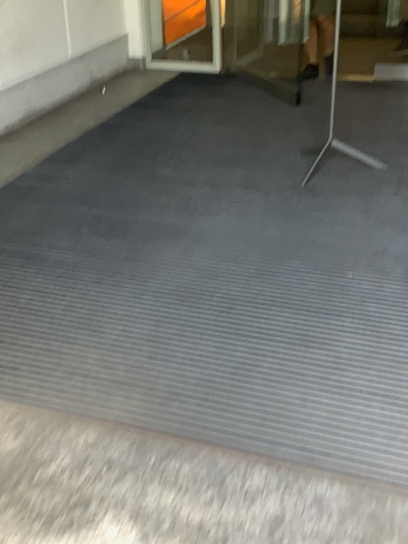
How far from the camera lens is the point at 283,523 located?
6.03 ft

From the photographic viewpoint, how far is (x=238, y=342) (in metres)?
2.54

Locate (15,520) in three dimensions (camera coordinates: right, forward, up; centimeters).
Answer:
(-47, 187, -61)

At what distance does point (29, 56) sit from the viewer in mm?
4735

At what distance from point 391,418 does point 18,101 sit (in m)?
3.40

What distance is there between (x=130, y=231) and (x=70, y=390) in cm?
116

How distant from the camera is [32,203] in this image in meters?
3.62

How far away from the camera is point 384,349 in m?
2.49

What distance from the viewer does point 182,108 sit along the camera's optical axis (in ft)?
16.1

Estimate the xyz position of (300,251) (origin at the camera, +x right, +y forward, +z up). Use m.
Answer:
(0.41, 3.11, 0.09)

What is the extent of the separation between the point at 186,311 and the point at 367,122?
7.82ft

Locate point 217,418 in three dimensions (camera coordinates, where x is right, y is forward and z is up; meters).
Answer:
(0.04, 2.17, -0.42)

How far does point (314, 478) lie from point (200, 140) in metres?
2.75

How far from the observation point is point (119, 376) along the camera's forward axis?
2.37 meters

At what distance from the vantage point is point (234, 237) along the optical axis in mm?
3234

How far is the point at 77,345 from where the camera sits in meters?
2.53
